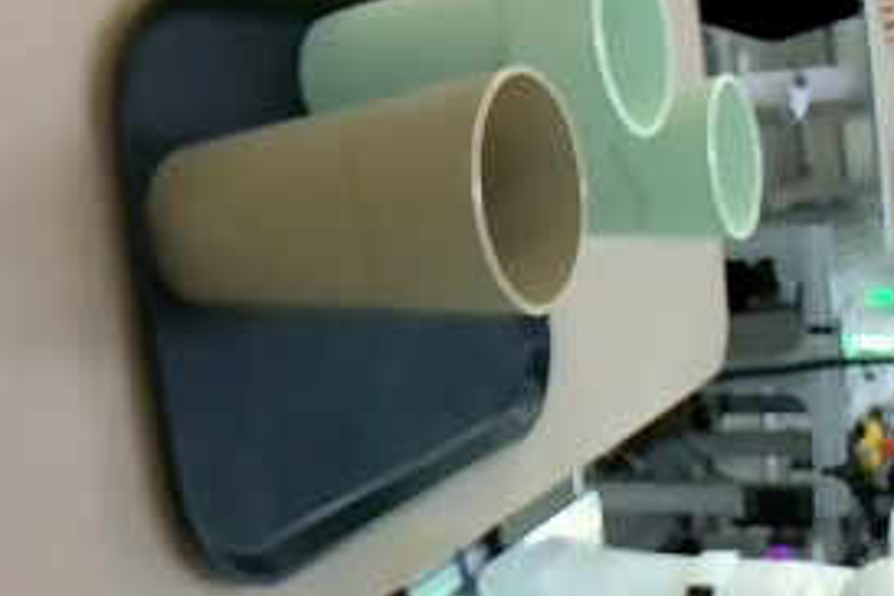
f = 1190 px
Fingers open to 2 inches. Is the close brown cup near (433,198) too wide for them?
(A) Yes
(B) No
A
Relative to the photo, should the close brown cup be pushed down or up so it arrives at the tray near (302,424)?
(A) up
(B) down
B
